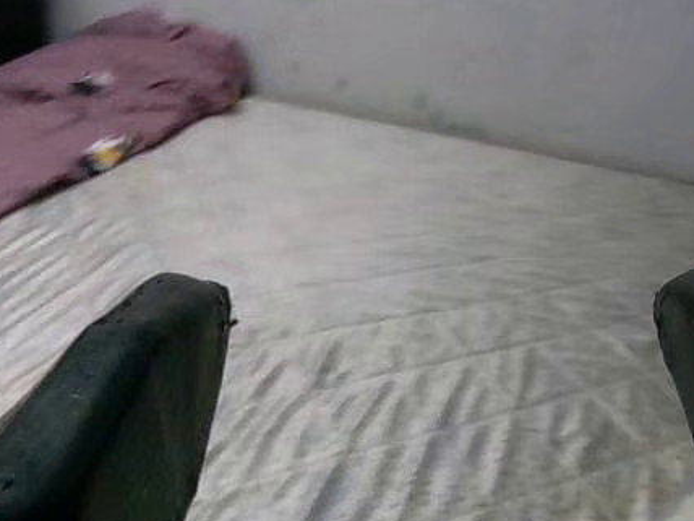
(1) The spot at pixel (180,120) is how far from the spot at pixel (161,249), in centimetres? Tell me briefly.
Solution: Roughly 46.3 cm in a straight line.
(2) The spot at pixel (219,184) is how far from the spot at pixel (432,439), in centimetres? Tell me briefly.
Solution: Roughly 62.4 cm in a straight line.
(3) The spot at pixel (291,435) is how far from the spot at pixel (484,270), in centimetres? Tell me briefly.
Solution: Roughly 39.5 cm in a straight line.
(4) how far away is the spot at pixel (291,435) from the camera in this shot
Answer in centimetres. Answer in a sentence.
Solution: It's about 63.1 cm away.
